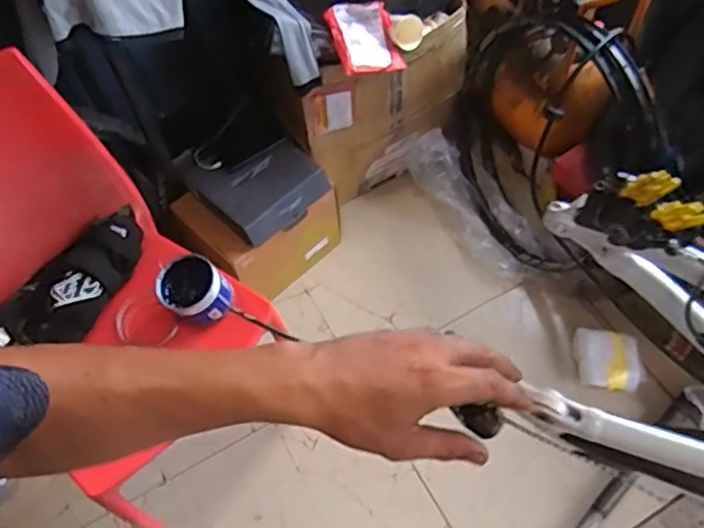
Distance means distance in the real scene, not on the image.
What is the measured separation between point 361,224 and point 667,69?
840 mm

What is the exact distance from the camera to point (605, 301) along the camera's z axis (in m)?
1.534

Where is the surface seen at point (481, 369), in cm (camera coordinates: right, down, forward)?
(8.6, 7.0, 42.2)

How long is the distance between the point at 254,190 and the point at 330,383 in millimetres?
1089

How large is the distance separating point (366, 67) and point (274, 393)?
3.475 feet

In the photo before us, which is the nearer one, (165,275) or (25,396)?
(25,396)

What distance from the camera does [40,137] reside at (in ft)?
3.603

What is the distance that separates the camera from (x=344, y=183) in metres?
1.679

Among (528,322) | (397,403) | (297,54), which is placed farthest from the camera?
(528,322)

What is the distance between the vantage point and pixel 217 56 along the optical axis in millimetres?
1497

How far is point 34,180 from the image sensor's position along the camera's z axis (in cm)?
112.9

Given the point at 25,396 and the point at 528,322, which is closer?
the point at 25,396

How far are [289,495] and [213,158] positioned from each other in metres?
0.808

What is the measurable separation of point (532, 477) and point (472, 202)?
73.2cm

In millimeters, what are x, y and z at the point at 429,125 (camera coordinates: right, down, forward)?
(205, -366, 1680)

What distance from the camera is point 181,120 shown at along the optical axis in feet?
5.530

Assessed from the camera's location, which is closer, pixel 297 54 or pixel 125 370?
pixel 125 370

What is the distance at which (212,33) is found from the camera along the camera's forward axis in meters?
1.410

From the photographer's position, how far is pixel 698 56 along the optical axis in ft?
4.555

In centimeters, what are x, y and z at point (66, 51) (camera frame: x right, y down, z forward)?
(-50.3, -37.5, 114.8)

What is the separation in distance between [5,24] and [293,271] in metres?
0.802

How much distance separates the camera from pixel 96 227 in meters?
1.182

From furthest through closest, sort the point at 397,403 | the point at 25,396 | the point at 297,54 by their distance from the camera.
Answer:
the point at 297,54, the point at 397,403, the point at 25,396
